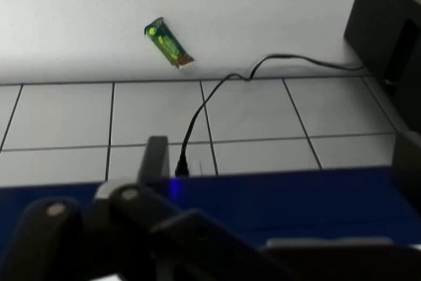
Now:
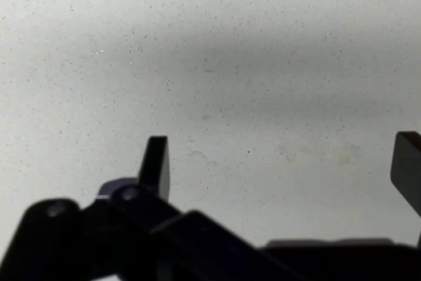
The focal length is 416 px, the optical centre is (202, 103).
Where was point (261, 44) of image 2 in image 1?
out of view
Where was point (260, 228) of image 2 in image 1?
[222, 6]
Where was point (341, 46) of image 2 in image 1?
out of view
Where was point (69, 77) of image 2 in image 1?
out of view
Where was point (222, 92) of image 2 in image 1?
out of view
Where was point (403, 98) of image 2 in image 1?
out of view
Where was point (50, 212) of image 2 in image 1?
on the gripper
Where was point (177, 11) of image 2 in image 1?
out of view
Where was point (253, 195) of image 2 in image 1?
out of view
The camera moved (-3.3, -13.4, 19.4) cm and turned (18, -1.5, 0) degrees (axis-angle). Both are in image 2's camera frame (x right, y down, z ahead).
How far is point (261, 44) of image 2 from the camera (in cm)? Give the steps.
Same point in image 1: out of view, so can't triangulate
Depth ≈ 57.9 cm
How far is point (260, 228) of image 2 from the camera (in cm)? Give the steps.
Same point in image 1: (222, 6)
Lens distortion: small
Without the rotation = (222, 6) rotated by (-18, 1.5, 0) degrees = (232, 138)
Disparity in y = 138 - 228 = -90 px
Pixels from centre = 138 - 103 = 35 px
Depth = (focal length × move down - pixels from centre × move ahead) / disparity = (416 × (-13.4) - 35 × 19.4) / (-90) = (-5574.4 - 679) / (-90) = -6253.4 / (-90) = 69.5 cm
